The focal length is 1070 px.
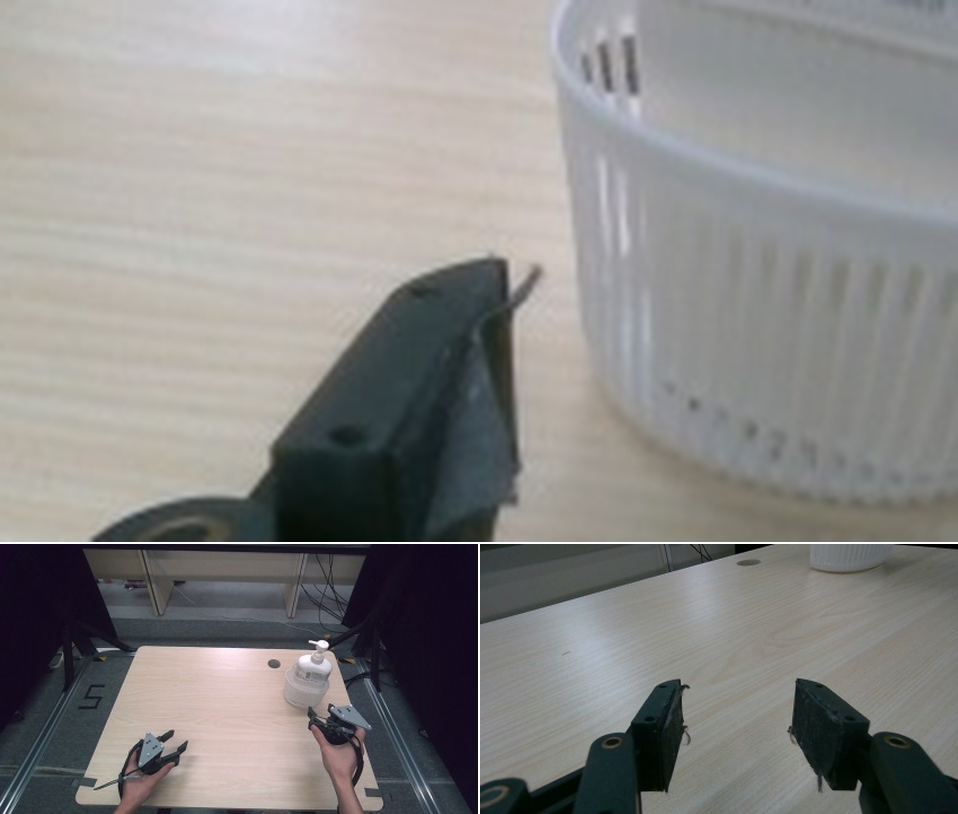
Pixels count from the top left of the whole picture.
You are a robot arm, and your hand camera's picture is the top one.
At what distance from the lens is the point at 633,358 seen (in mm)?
248

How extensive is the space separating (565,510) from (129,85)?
0.272 metres

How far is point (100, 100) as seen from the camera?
1.423 feet

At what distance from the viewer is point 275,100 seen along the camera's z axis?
16.54 inches

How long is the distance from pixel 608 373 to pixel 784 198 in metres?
0.086

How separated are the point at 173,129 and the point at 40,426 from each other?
142 mm

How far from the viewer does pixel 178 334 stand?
0.323m

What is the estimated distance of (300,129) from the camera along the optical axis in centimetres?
40.2

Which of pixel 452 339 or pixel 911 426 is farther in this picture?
pixel 911 426

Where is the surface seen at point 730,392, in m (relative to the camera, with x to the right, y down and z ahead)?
(0.056, 0.027, 0.232)

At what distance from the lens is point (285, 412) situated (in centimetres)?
29.3

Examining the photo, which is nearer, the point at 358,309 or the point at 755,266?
the point at 755,266

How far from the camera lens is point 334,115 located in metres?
0.407

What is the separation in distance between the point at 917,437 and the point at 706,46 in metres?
0.096

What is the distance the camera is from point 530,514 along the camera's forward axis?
0.840ft

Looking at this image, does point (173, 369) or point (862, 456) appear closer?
point (862, 456)

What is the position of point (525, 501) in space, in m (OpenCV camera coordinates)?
(0.012, 0.055, 0.259)

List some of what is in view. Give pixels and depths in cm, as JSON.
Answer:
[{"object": "basket", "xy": [853, 334], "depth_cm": 20.4}]
